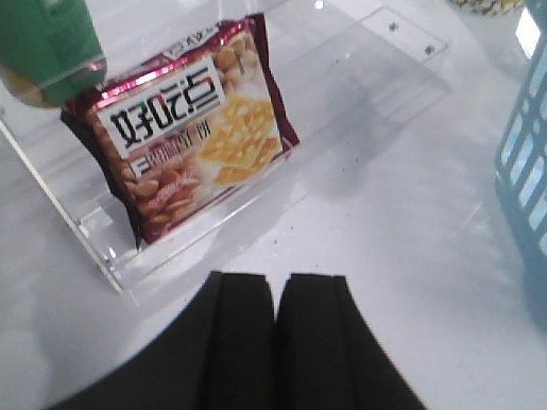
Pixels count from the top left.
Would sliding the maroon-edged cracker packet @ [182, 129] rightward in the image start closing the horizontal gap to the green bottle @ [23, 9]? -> no
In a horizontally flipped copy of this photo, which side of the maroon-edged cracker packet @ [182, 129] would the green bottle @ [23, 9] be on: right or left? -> right
